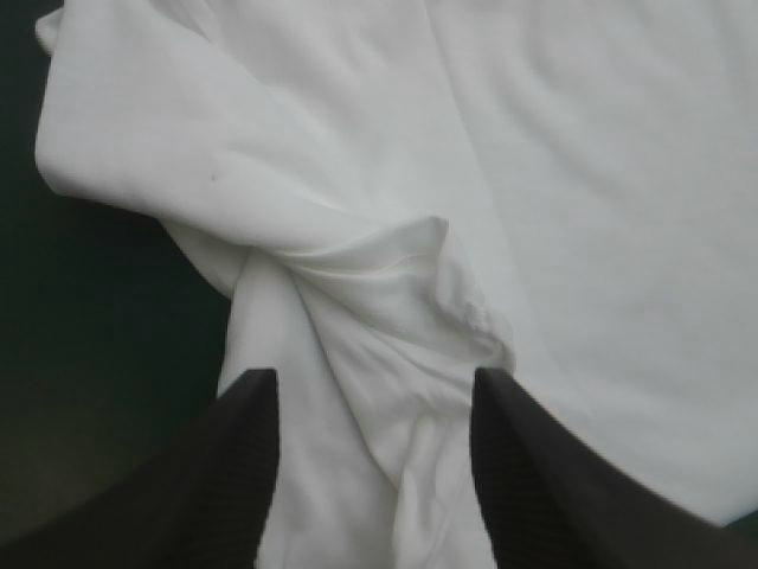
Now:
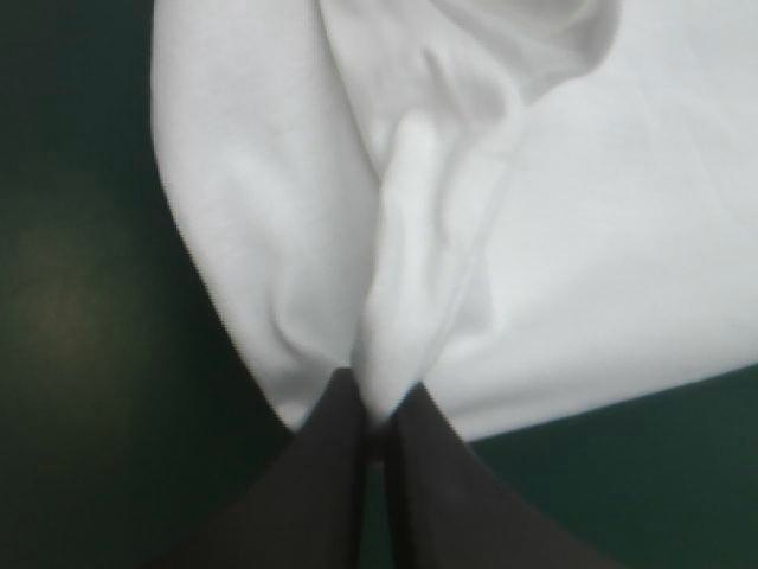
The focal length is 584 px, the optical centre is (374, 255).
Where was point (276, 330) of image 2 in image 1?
out of view
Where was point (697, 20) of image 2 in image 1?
[550, 347]
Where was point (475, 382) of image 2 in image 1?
out of view
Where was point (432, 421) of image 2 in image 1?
on the gripper
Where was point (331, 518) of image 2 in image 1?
on the gripper
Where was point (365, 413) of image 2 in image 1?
on the gripper
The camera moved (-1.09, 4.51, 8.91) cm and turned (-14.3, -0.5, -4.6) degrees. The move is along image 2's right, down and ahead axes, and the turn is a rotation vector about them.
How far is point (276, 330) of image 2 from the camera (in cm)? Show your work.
In image 1: out of view, so can't triangulate
Estimated depth ~ 14.3 cm
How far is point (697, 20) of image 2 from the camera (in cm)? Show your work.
In image 1: (550, 347)
Lens distortion: small
With the camera's turn undone = (550, 347) rotated by (14.3, 0.5, 4.6) degrees = (552, 214)
Shift in y = 214 - 20 = 194 px
Pixels from centre = 214 - 255 = -41 px
Depth = (focal length * move down - pixels from centre * move ahead) / shift = (584 * 4.51 - (-41) * 8.91) / 194 = (2633.84 - (-365.31)) / 194 = 2999.15 / 194 = 15.5 cm
